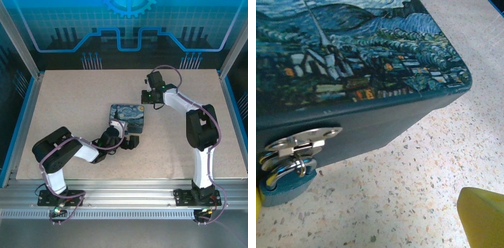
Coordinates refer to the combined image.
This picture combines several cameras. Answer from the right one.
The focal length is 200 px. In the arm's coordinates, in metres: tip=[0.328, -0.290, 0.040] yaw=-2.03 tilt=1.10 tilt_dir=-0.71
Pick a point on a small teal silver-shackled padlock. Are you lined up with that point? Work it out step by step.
Small teal silver-shackled padlock: pixel (288, 181)
Going straight down, the gripper lands at: (337, 207)
Offset right in the picture ≈ -0.031 m
Offset up in the picture ≈ 0.005 m
Picture right, in the arm's axes = (cos(yaw), sin(yaw)) = (cos(-2.03), sin(-2.03)) = (-0.443, -0.896)
Picture up, in the arm's axes = (-sin(yaw), cos(yaw)) = (0.896, -0.443)
Move = offset right · picture right + offset up · picture up = -0.031 · (-0.443, -0.896) + 0.005 · (0.896, -0.443) = (0.018, 0.026) m
Target = tip + move = (0.328, -0.290) + (0.018, 0.026) = (0.346, -0.264) m
Distance to move = √(0.018² + 0.026²) = 0.032 m
Lined up (within 0.02 m)? 0.032 ≥ 0.02, so no
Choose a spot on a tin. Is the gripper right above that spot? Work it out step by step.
Tin: pixel (345, 67)
Going straight down, the gripper lands at: (337, 207)
Offset right in the picture ≈ -0.026 m (measured parallel to the ground, though from here the point appears right of the landing spot)
Offset up in the picture ≈ 0.026 m
Picture right, in the arm's axes = (cos(yaw), sin(yaw)) = (cos(-2.03), sin(-2.03)) = (-0.443, -0.896)
Picture up, in the arm's axes = (-sin(yaw), cos(yaw)) = (0.896, -0.443)
Move = offset right · picture right + offset up · picture up = -0.026 · (-0.443, -0.896) + 0.026 · (0.896, -0.443) = (0.035, 0.012) m
Target = tip + move = (0.328, -0.290) + (0.035, 0.012) = (0.363, -0.278) m
Distance to move = √(0.035² + 0.012²) = 0.037 m
Lined up (within 0.02 m)? 0.037 ≥ 0.02, so no
